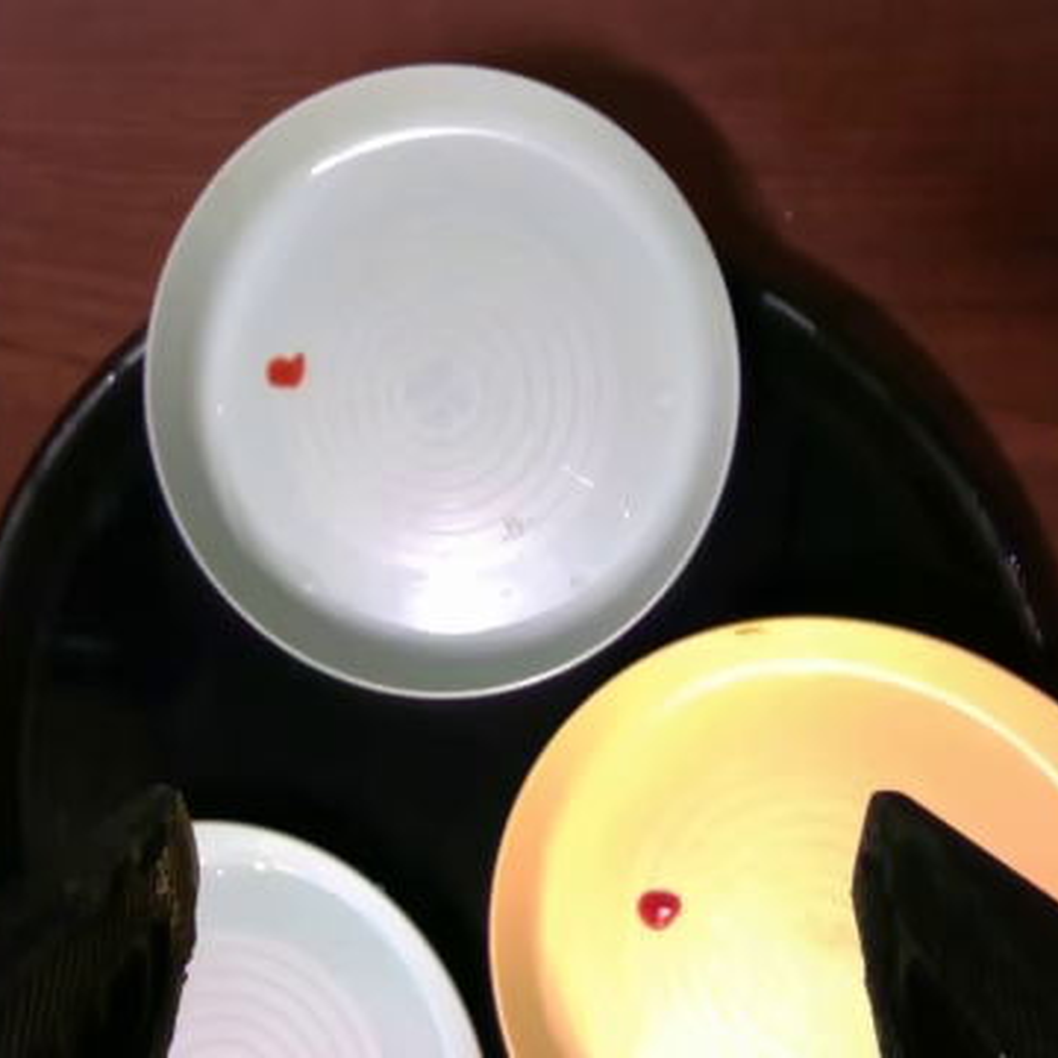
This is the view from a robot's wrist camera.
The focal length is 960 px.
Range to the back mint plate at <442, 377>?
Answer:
30 cm
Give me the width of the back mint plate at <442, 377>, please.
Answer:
18 cm
